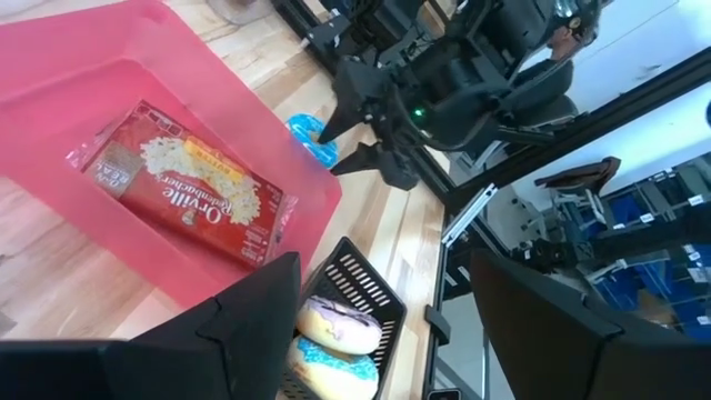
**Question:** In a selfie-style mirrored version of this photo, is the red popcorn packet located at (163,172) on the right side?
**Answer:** Yes.

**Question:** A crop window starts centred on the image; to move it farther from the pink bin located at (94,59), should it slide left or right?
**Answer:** Right.

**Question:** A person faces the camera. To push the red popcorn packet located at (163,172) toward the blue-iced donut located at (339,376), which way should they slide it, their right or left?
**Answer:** Left.

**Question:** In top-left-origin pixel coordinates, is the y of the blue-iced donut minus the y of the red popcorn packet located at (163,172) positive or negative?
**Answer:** Positive.

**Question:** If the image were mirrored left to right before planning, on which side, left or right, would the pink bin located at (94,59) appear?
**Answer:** Right.

